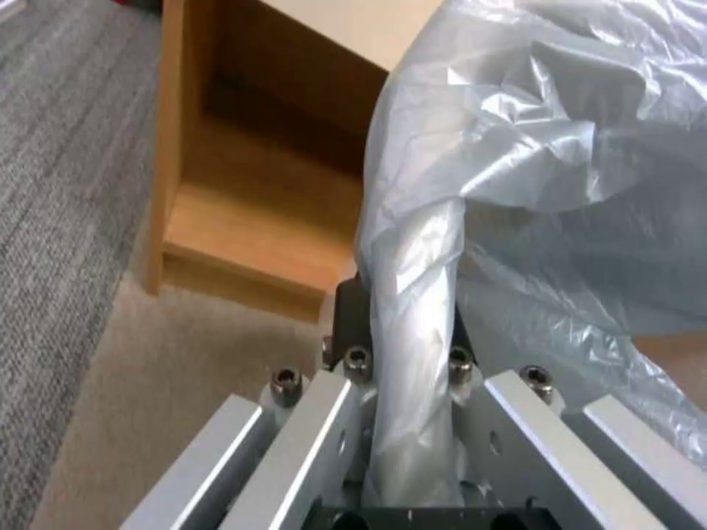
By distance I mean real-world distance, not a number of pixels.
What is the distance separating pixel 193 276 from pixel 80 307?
10.7 centimetres

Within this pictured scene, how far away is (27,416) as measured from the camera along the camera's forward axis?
303mm

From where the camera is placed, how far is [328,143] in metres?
0.585

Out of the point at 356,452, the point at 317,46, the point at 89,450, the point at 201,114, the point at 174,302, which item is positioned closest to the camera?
the point at 356,452

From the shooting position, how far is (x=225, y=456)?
0.241 ft

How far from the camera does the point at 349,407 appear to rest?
88mm

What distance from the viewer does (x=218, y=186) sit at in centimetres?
43.0

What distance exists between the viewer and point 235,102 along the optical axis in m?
0.529

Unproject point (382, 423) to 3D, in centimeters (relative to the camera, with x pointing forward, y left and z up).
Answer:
(9.2, -0.7, -3.1)

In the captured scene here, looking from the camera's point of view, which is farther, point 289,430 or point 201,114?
point 201,114

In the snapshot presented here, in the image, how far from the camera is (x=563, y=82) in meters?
0.113

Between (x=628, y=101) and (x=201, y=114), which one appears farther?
(x=201, y=114)

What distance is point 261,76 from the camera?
0.571 meters

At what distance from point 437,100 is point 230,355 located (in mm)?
358

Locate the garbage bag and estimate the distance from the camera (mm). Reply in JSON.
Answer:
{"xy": [412, 346], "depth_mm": 94}

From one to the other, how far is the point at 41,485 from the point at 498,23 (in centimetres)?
39.1

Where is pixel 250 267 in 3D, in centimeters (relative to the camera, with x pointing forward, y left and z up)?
(39.1, 11.2, -0.4)

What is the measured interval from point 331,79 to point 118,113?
31.5 centimetres
